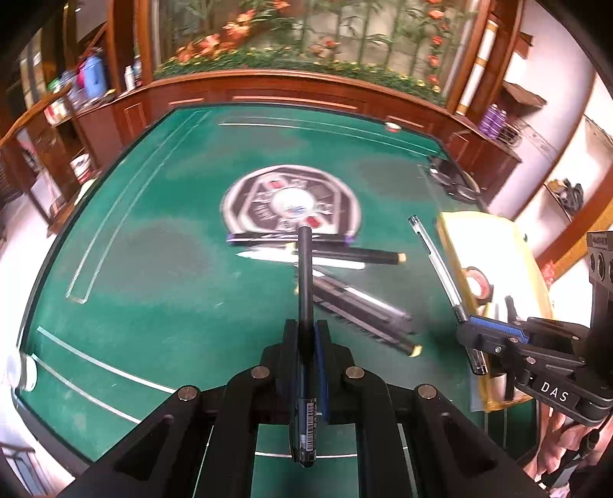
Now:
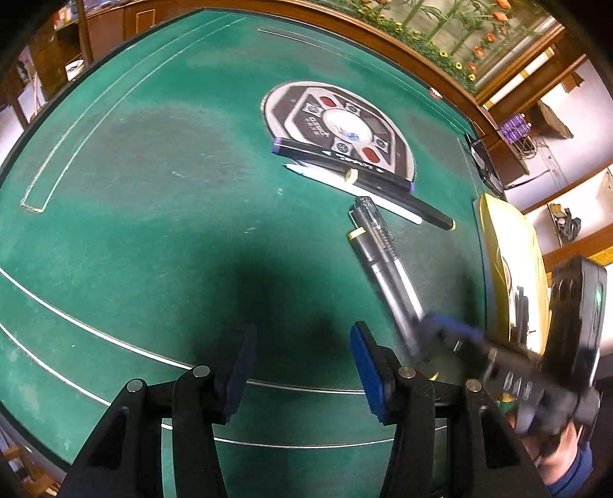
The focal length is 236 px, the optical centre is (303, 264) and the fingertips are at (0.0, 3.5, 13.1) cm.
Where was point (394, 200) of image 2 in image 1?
[333, 256]
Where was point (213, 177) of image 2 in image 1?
[193, 272]
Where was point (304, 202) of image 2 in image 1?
[255, 279]
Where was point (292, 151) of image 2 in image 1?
[243, 242]
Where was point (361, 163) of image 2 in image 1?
[299, 235]
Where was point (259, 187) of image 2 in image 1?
[222, 274]
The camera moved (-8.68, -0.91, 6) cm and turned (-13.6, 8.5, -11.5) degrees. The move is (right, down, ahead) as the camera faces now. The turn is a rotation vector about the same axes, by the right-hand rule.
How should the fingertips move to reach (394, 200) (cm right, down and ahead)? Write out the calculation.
Match in image 1: (333, 256)
Lens distortion: too large to triangulate
Depth ≈ 20.7 cm
Right of the camera ≈ 8.8 cm
Down from the camera ≈ -6.1 cm
Offset = (right, down, depth) − fingertips = (8.8, -6.1, 20.7) − (0.0, 3.5, 13.1) = (8.8, -9.6, 7.6) cm
Between the fingers? no
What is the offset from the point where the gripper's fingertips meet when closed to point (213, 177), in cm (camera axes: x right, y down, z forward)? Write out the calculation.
Match in image 1: (193, 272)
Lens distortion: too large to triangulate
Depth ≈ 16.3 cm
Right of the camera ≈ -6.8 cm
Down from the camera ≈ -6.7 cm
Offset = (right, down, depth) − fingertips = (-6.8, -6.7, 16.3) − (0.0, 3.5, 13.1) = (-6.8, -10.2, 3.2) cm
Between the fingers? no
